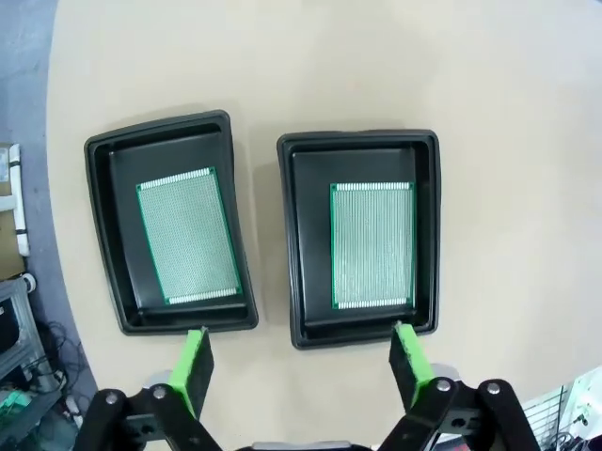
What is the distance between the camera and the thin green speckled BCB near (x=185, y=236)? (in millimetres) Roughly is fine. Around 299 mm.
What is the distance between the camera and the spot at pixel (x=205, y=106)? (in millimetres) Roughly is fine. Around 284 mm.
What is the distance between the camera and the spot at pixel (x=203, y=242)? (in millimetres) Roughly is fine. Around 300 mm.
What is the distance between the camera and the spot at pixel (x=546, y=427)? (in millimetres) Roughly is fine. Around 552 mm.
